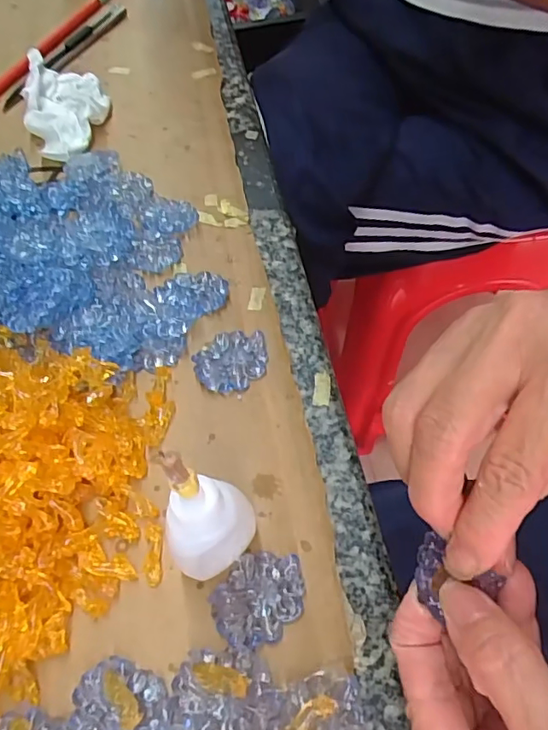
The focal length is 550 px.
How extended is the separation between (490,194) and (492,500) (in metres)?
0.446

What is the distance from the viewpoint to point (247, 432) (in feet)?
0.842

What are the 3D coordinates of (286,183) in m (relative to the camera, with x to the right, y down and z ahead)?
(0.009, -0.133, 0.400)

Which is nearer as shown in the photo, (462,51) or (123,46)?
(123,46)

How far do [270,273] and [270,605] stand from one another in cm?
17.8

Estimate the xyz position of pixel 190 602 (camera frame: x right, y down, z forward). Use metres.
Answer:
(-0.033, 0.095, 0.219)

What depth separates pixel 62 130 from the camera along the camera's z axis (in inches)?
14.50

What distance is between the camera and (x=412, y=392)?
17.8cm

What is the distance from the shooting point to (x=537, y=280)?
68.4 centimetres

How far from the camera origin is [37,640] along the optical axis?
20.5 cm

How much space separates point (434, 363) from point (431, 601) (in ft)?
0.262

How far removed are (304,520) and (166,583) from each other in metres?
0.062

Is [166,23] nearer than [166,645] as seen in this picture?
No

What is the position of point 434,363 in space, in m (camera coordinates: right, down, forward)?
(0.053, 0.000, 0.180)

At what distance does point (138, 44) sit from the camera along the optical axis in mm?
430

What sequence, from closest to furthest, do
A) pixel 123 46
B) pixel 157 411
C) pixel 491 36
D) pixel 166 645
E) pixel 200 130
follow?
pixel 166 645, pixel 157 411, pixel 200 130, pixel 123 46, pixel 491 36

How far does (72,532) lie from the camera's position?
228 mm

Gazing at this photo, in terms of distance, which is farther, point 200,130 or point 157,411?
point 200,130

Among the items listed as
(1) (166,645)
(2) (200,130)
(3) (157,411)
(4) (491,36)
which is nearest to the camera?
(1) (166,645)

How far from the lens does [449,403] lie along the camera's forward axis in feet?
0.546

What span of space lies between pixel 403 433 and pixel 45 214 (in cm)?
26.4

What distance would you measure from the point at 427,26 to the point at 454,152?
0.112m

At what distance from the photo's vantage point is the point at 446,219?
542mm
